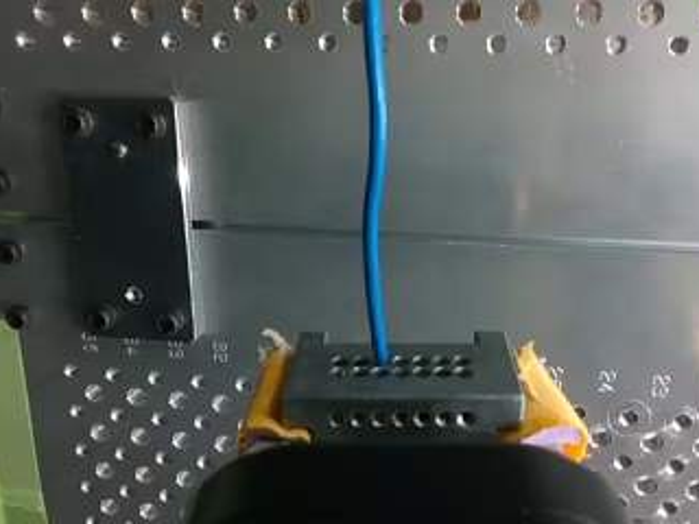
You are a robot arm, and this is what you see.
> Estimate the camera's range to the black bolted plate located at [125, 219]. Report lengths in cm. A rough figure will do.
27 cm
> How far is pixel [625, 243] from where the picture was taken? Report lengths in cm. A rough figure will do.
24 cm
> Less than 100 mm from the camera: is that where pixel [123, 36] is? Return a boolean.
false
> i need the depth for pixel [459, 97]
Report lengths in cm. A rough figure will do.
24 cm
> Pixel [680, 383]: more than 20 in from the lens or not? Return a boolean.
false
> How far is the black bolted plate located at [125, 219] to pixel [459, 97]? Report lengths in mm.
141 mm
